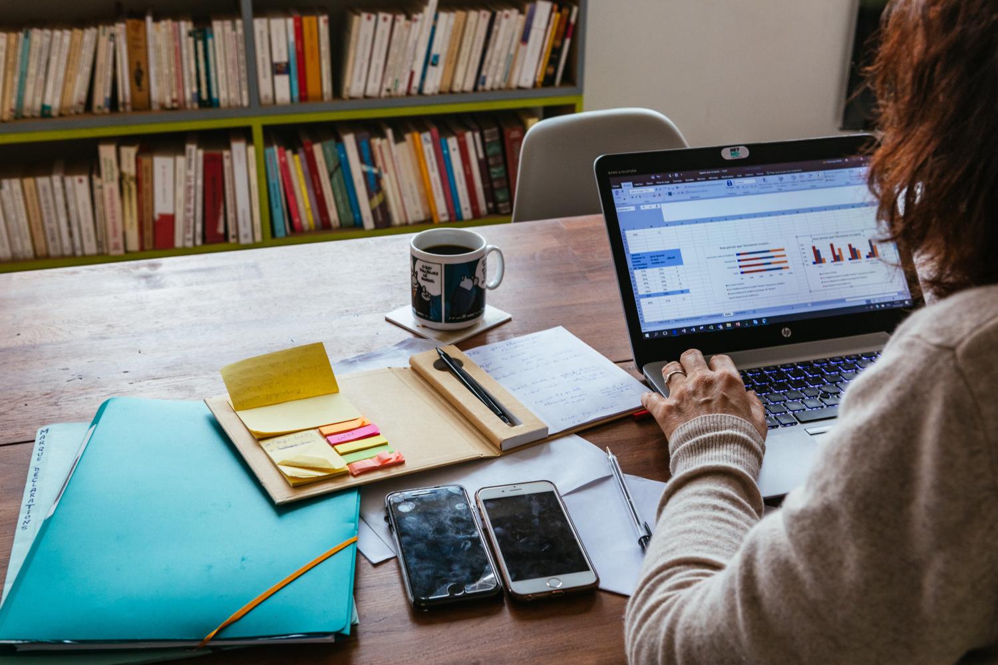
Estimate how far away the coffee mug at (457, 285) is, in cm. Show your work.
Edges: (457, 228), (457, 330)
True size parallel to the image plane ≈ 13.5 cm
Size in pixels = 330 - 228 = 102 px
Focal length ≈ 900 px
Distance from the camera = focal length · true size / size in pixels = 900 · 13.5 / 102 = 119.1 cm
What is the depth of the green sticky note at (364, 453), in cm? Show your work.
Edges: (344, 460), (390, 446)
True size parallel to the image plane ≈ 4.8 cm
Size in pixels = √((390 - 344)² + (460 - 446)²) = 48 px
Distance from the camera = focal length · true size / size in pixels = 900 · 4.8 / 48 = 90.0 cm
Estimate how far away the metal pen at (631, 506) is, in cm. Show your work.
Edges: (608, 448), (646, 549)
True size parallel to the image plane ≈ 10.2 cm
Size in pixels = √((646 - 608)² + (549 - 448)²) = 108 px
Distance from the camera = focal length · true size / size in pixels = 900 · 10.2 / 108 = 85.0 cm
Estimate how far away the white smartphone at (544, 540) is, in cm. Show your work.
Edges: (518, 482), (558, 595)
True size parallel to the image plane ≈ 10.6 cm
Size in pixels = √((558 - 518)² + (595 - 482)²) = 120 px
Distance from the camera = focal length · true size / size in pixels = 900 · 10.6 / 120 = 79.5 cm
